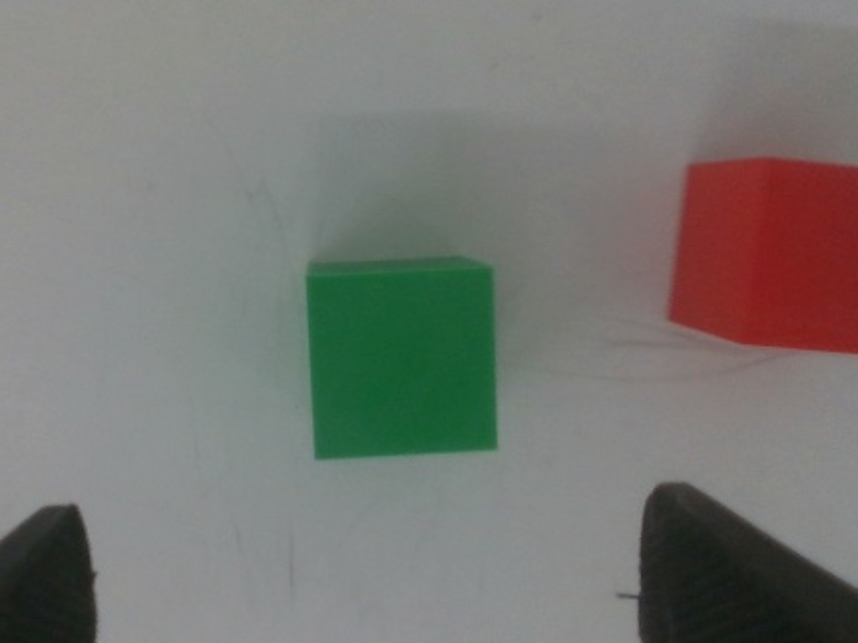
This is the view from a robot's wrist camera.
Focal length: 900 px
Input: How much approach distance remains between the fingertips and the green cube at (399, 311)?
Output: Estimated 12 centimetres.
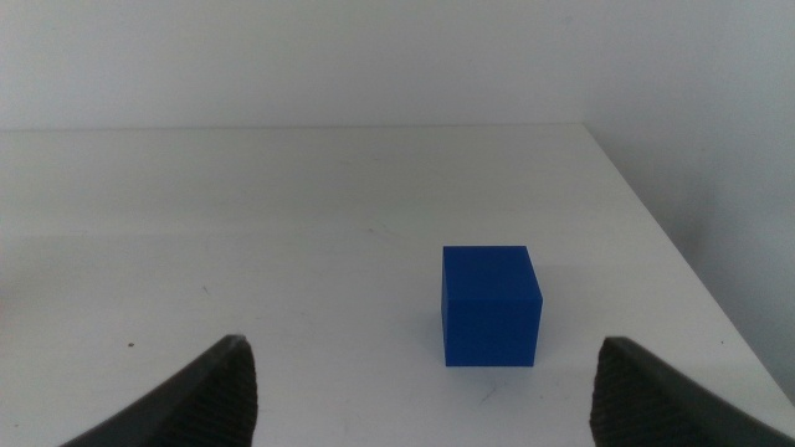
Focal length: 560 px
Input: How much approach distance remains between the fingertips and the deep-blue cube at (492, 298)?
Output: Estimated 16 centimetres.
